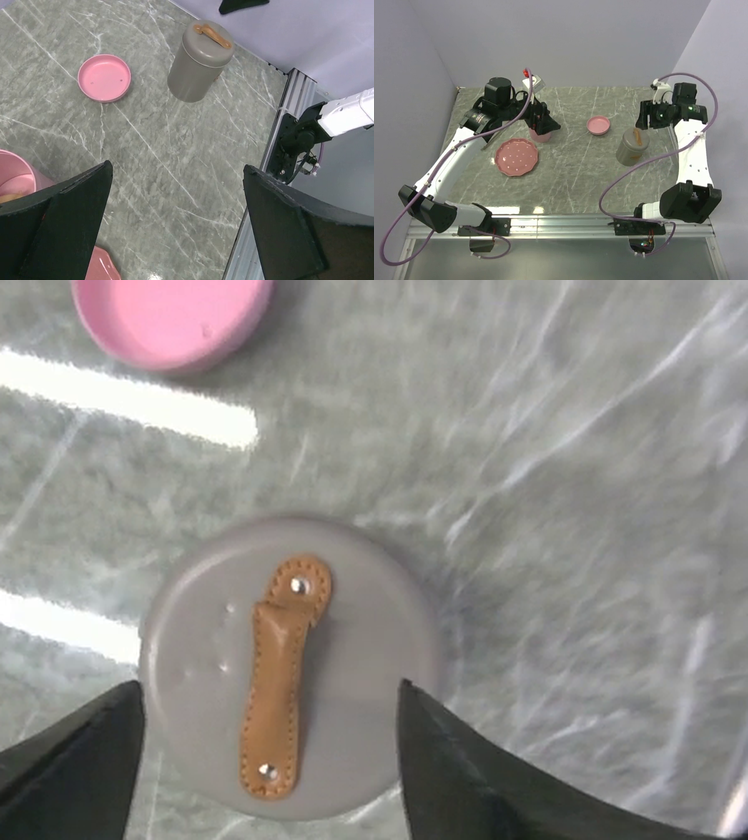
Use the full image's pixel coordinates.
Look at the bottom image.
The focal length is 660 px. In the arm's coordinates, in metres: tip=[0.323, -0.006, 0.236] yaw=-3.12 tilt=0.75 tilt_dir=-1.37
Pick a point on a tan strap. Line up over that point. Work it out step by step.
Tan strap: pixel (274, 697)
Going straight down, the gripper lands at: (303, 652)
Gap right in the picture ≈ -0.009 m
Gap up in the picture ≈ -0.015 m
Picture right, in the arm's axes = (cos(yaw), sin(yaw)) = (cos(-3.12), sin(-3.12)) = (-1.000, -0.022)
Picture up, in the arm's axes = (-sin(yaw), cos(yaw)) = (0.022, -1.000)
Move = gap right × picture right + gap up × picture up = -0.009 × (-1.000, -0.022) + (-0.015) × (0.022, -1.000) = (0.009, 0.015) m
Goal = tip + move = (0.323, -0.006) + (0.009, 0.015) = (0.332, 0.009) m
Length of the move = √(0.009² + 0.015²) = 0.017 m
Lined up to begin with (within 0.02 m)? 0.017 < 0.02, so yes
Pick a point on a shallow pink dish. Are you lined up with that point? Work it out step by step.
Shallow pink dish: pixel (175, 288)
Going straight down, the gripper lands at: (303, 652)
Gap right in the picture ≈ -0.096 m
Gap up in the picture ≈ 0.167 m
Picture right, in the arm's axes = (cos(yaw), sin(yaw)) = (cos(-3.12), sin(-3.12)) = (-1.000, -0.022)
Picture up, in the arm's axes = (-sin(yaw), cos(yaw)) = (0.022, -1.000)
Move = gap right × picture right + gap up × picture up = -0.096 × (-1.000, -0.022) + 0.167 × (0.022, -1.000) = (0.100, -0.165) m
Goal = tip + move = (0.323, -0.006) + (0.100, -0.165) = (0.423, -0.171) m
Length of the move = √(0.100² + (-0.165)²) = 0.193 m
Lined up (within 0.02 m)? 0.193 ≥ 0.02, so no
